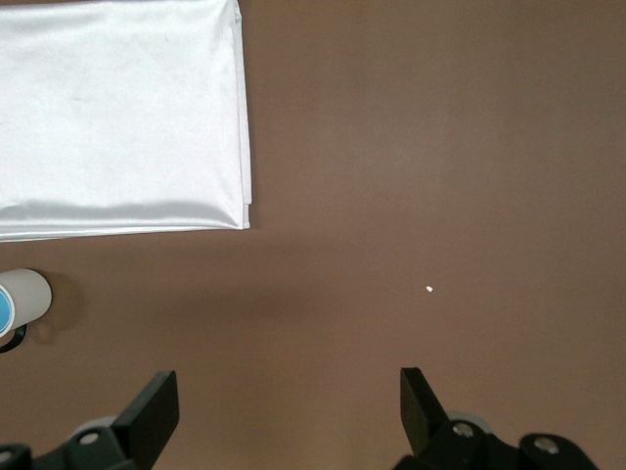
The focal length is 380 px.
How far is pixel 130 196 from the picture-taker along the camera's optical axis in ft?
1.934

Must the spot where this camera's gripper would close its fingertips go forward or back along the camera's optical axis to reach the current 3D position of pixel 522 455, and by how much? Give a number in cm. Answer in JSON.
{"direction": "back", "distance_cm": 6.7}

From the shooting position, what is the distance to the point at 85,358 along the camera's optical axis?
2.066ft

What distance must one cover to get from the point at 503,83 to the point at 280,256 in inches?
16.83

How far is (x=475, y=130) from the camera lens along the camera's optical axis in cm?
57.1

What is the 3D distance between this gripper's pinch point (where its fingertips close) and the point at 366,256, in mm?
444

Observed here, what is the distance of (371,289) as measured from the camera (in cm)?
60.2

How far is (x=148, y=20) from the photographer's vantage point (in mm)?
563

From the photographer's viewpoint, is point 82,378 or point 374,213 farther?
point 82,378

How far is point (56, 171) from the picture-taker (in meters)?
0.592

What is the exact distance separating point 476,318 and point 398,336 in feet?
0.418

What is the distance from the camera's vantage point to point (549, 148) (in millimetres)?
571

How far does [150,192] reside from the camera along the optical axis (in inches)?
23.15

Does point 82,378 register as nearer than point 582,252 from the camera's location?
No

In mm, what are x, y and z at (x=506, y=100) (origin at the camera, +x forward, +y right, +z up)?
(565, 287, 205)

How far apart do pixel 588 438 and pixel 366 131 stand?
0.616m

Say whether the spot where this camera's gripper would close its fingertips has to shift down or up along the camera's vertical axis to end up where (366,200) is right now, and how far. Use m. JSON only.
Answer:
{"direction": "up", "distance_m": 0.116}

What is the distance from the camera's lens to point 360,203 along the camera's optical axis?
1.931 ft

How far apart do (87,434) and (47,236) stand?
0.627 metres

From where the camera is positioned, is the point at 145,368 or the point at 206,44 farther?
the point at 145,368

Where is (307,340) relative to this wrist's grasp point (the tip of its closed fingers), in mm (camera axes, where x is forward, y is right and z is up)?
(450, -2, -108)

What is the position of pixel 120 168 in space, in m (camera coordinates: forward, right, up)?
(0.588, -0.304, 0.106)

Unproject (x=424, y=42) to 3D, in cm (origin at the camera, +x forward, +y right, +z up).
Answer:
(56.0, 16.2, 28.9)

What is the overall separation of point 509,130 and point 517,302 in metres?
0.267

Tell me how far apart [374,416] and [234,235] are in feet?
1.234
